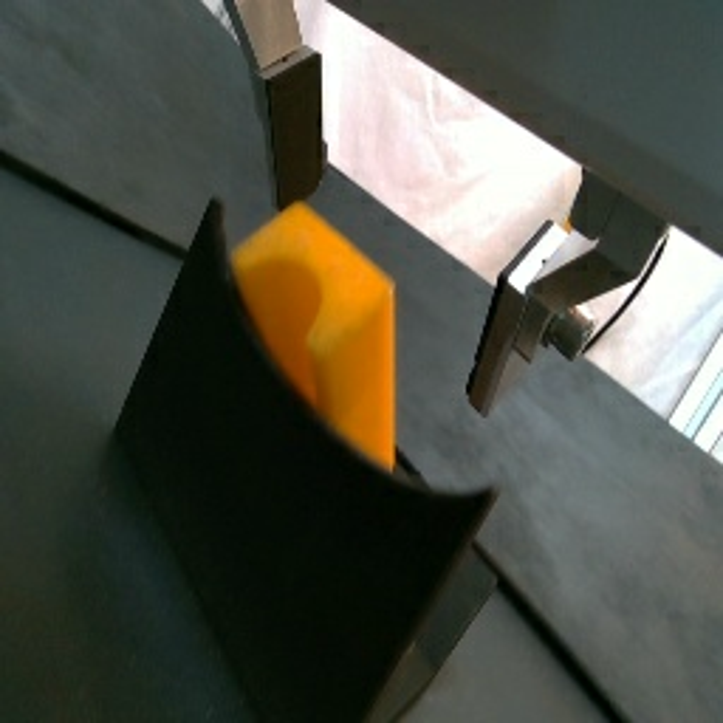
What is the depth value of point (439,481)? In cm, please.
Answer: The camera is 33.6 cm from point (439,481).
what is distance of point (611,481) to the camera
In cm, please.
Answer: 34.0 cm.
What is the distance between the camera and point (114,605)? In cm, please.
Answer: I'd estimate 11.3 cm.
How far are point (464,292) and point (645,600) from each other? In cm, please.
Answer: Roughly 25.5 cm.
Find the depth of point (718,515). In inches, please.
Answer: I'd estimate 12.9 in.
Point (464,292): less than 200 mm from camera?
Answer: No
